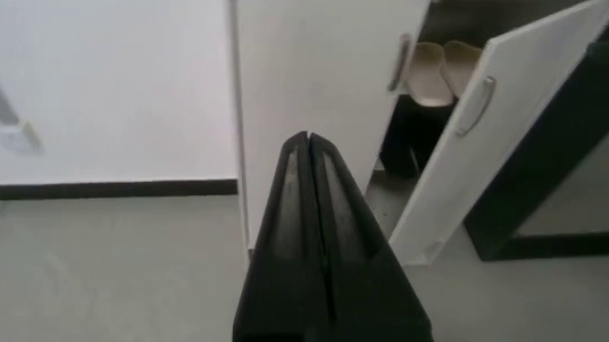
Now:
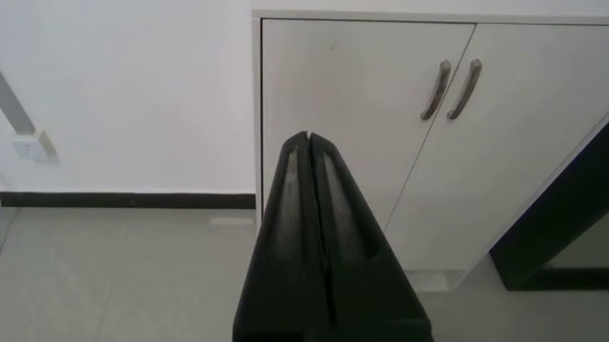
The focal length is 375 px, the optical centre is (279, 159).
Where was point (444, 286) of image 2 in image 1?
[423, 259]
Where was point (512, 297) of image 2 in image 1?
[487, 267]
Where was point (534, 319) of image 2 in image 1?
[506, 287]
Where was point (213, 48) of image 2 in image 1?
[192, 34]
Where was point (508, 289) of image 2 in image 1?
[482, 259]
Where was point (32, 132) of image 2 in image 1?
[16, 122]
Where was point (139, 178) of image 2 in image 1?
[124, 167]
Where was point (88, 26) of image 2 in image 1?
[69, 15]
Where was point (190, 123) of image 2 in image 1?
[173, 109]
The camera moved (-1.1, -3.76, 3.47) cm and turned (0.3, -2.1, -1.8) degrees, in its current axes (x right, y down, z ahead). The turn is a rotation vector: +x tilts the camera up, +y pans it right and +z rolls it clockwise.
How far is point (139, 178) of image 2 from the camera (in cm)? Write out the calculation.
Same point in image 1: (124, 167)
Lens distortion: small
Without the rotation = (124, 167) rotated by (-0.3, 2.1, 1.8) degrees = (140, 164)
Parallax in y = 164 - 178 = -14 px
Pixels from centre = 164 - 159 = 5 px
Depth = (focal length × move down - pixels from centre × move ahead) / parallax = (375 × (-3.76) - 5 × 3.47) / (-14) = (-1410 - 17.35) / (-14) = -1427.35 / (-14) = 102.0 cm
